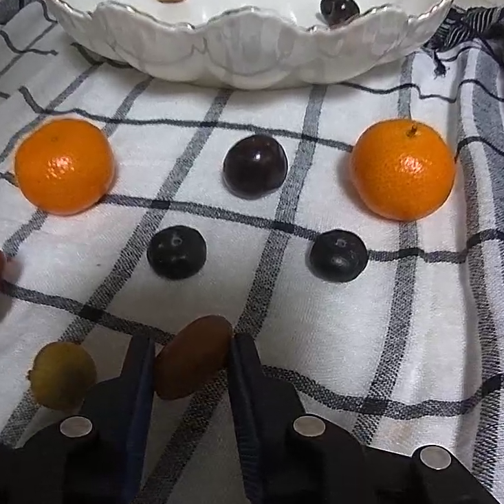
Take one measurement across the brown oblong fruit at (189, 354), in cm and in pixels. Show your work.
Physical size ≈ 1.7 cm
Opposite edges: (173, 337), (213, 379)
Size in pixels = √((213 - 173)² + (379 - 337)²) = 58 px
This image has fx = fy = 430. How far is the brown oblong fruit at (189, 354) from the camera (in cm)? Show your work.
Distance from the camera = focal length · physical size / size in pixels = 430 · 1.7 / 58 = 12.6 cm
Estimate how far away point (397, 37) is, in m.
0.169
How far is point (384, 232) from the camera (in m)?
0.163
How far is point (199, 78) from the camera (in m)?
0.217
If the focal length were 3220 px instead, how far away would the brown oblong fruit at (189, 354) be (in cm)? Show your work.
Distance from the camera = focal length · physical size / size in pixels = 3220 · 1.7 / 58 = 94.4 cm
